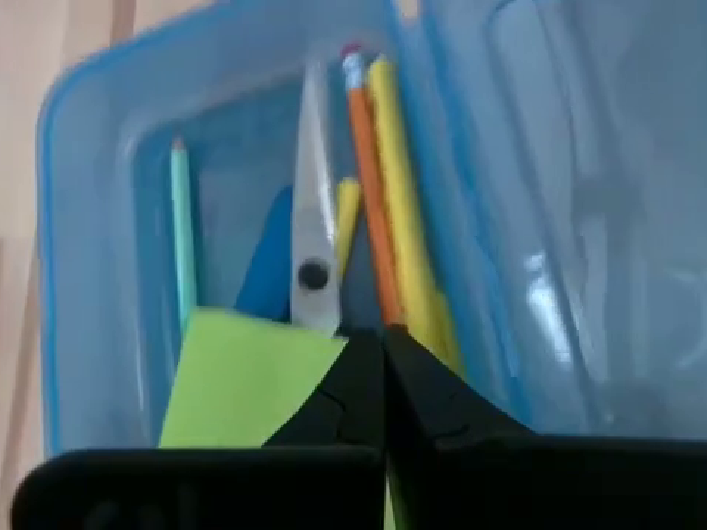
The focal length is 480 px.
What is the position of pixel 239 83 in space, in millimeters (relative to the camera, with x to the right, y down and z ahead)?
(-45, -71, 184)

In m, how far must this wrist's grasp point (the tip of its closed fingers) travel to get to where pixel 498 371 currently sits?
0.055

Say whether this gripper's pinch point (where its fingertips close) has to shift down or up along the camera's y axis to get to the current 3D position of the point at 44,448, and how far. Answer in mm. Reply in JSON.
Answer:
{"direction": "down", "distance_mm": 56}

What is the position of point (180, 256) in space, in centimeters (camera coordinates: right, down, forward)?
(-6.7, -0.3, 18.1)

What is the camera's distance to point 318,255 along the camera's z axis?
157 mm

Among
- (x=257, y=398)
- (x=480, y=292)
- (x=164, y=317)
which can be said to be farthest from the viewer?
(x=164, y=317)

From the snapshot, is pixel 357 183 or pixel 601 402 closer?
pixel 601 402

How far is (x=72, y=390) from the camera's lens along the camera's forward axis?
0.621 ft

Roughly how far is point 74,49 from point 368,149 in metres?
0.168

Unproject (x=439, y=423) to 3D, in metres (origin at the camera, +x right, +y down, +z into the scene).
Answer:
(0.011, 0.021, 0.065)

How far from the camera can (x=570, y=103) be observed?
0.153 m

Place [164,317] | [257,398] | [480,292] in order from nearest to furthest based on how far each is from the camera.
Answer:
[257,398], [480,292], [164,317]

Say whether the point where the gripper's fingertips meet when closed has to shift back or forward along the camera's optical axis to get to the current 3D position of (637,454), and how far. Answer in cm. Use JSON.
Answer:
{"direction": "back", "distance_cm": 7.3}

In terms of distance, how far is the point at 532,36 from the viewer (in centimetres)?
15.9

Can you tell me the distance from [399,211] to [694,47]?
9.8 cm

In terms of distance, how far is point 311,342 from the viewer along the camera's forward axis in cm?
13.4

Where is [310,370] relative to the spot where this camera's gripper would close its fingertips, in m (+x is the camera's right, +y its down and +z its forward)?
(-0.016, 0.010, 0.021)

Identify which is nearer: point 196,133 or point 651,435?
point 651,435

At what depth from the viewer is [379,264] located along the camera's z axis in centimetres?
15.3

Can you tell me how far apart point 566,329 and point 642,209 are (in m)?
0.041

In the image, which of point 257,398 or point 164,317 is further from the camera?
point 164,317

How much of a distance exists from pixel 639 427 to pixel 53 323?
0.717ft

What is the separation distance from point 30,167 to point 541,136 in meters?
0.224

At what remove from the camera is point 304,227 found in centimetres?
16.0

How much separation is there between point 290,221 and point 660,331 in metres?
0.116

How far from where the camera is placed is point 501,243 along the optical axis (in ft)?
0.499

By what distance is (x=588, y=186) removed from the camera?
148mm
